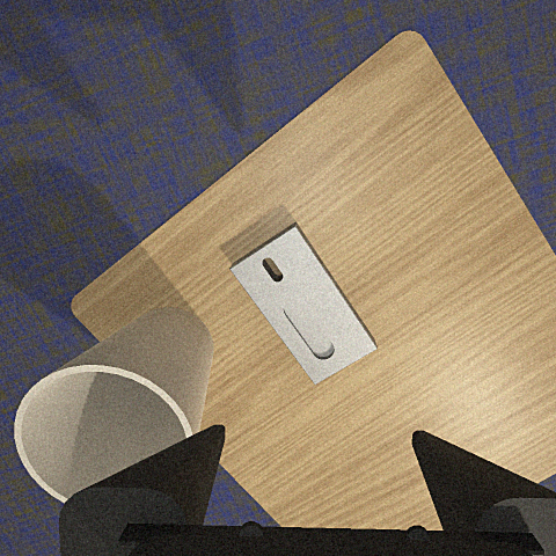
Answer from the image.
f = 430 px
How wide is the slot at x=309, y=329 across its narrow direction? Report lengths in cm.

1.3

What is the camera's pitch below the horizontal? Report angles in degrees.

72

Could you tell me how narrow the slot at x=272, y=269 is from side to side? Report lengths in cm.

0.7

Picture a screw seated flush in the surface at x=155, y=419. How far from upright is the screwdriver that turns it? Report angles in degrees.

83

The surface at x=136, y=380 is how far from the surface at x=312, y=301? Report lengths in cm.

10.8

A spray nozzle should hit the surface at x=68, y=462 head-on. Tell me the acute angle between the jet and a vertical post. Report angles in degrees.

83

